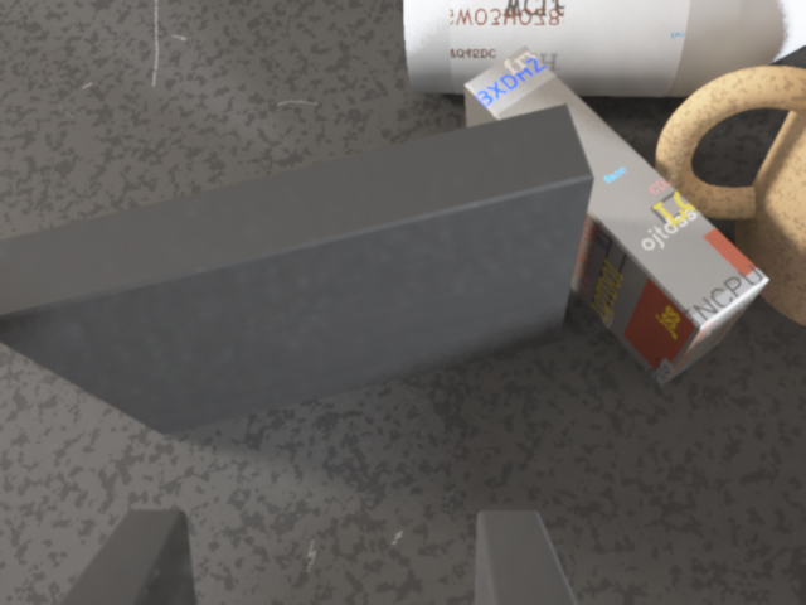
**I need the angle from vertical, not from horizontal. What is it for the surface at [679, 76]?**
1 deg

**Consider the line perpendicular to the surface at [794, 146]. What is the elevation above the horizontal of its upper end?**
2 deg

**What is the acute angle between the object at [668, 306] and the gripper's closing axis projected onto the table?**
55 deg

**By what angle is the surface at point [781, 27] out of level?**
67 deg

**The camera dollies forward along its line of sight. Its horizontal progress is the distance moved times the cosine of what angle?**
66 deg

